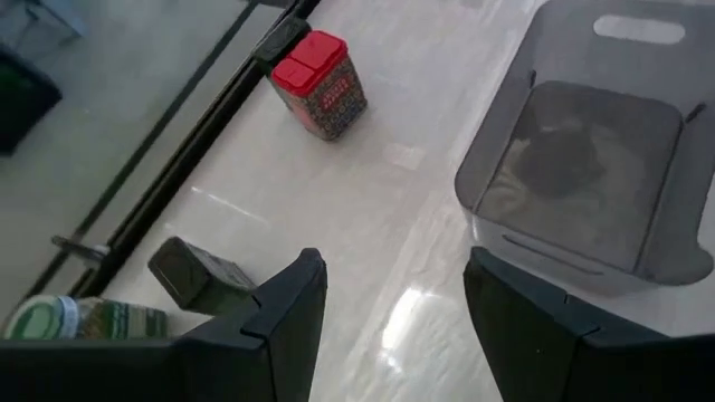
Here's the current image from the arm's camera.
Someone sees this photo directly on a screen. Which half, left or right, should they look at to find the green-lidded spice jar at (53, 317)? left
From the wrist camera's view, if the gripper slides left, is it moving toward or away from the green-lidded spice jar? toward
